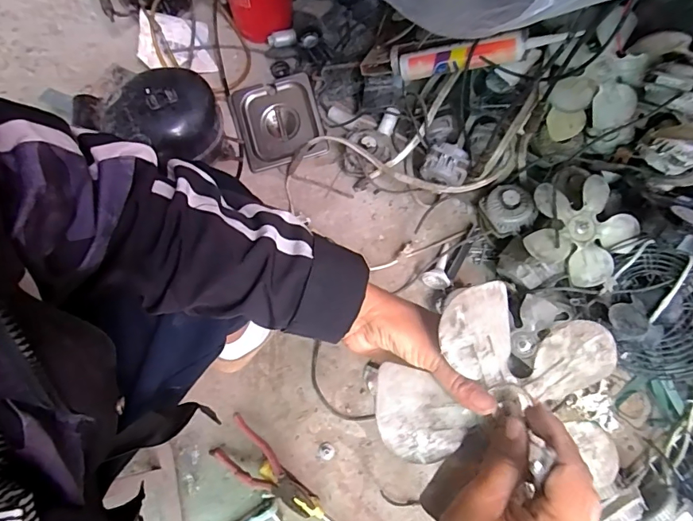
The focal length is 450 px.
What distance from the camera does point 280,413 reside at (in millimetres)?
777

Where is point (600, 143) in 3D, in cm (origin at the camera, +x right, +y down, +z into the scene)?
(46.0, -21.2, 82.2)

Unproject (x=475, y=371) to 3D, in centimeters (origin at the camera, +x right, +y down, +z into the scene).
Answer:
(9.5, 8.1, 33.4)

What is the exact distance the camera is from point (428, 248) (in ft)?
2.791

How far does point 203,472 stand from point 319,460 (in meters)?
0.189

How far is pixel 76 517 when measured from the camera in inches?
10.50

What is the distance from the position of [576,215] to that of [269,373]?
583 millimetres

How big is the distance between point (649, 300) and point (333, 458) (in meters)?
0.590

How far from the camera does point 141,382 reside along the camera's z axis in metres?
0.398

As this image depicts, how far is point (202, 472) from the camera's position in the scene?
0.742m

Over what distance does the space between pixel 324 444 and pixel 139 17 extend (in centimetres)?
85.1

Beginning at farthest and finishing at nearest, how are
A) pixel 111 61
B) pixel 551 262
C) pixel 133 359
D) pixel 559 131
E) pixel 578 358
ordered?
pixel 111 61
pixel 559 131
pixel 551 262
pixel 133 359
pixel 578 358

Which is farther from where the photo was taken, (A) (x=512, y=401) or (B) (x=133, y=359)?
(B) (x=133, y=359)

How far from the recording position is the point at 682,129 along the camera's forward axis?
2.324 feet

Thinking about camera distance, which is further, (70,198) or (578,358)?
(578,358)

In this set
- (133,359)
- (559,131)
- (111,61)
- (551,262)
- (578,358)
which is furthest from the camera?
(111,61)

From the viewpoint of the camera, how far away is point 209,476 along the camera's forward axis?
0.742 m

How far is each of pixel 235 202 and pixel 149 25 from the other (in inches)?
27.31

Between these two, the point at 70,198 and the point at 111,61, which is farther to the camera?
the point at 111,61

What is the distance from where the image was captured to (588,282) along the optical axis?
74.8 cm

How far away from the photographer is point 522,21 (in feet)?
1.131

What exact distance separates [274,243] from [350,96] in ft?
2.142

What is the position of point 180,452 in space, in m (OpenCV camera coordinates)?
(-0.275, 0.316, 0.748)
